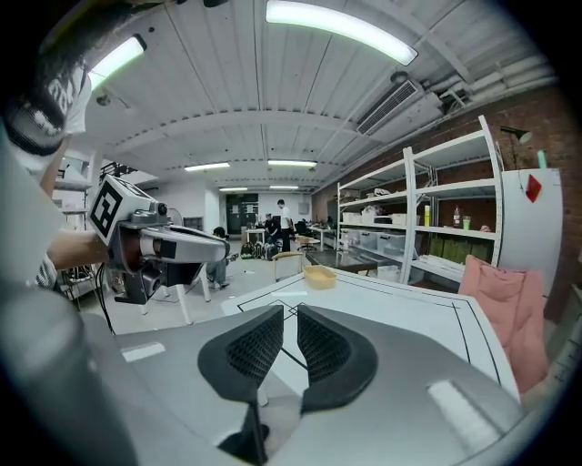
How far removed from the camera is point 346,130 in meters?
2.03

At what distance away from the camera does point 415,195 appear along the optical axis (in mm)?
1283

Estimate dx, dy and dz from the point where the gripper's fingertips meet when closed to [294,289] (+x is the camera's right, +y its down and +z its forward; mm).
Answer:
(25, 161, 438)

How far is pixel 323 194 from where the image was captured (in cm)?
560.8

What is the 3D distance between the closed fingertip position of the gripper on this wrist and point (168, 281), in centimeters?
18.4

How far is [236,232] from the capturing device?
5.51 m

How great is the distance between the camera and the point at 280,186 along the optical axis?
5270 millimetres

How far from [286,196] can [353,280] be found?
5278 millimetres

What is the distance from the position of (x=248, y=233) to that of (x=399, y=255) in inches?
159.50

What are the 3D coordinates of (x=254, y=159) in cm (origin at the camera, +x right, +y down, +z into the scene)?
(-107.8, -235.9, 376.0)

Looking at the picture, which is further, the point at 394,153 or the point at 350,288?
the point at 394,153

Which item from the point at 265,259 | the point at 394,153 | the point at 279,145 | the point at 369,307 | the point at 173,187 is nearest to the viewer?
the point at 369,307

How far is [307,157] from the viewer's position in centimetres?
368.6

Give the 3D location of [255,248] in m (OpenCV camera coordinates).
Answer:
(-0.959, 0.316, 3.817)

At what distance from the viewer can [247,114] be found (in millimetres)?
1789

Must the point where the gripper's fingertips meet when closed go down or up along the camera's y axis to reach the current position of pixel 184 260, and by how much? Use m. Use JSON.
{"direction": "up", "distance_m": 0.027}

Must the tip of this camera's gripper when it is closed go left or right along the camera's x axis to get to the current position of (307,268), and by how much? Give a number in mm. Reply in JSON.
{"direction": "right", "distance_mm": 98}

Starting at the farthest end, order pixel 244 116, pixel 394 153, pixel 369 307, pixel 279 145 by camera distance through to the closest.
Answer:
pixel 279 145
pixel 394 153
pixel 244 116
pixel 369 307

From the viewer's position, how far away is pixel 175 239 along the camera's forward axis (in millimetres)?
123

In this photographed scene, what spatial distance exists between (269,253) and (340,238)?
1.91 meters

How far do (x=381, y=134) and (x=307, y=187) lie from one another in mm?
3799

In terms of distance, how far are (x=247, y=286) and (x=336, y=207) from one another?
133.32 inches

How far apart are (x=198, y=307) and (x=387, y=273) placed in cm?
266.5

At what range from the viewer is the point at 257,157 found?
142.47 inches

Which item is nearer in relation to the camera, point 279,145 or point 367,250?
point 367,250

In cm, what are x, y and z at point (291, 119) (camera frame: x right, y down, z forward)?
(2.7, -199.1, 190.0)

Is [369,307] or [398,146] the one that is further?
[398,146]
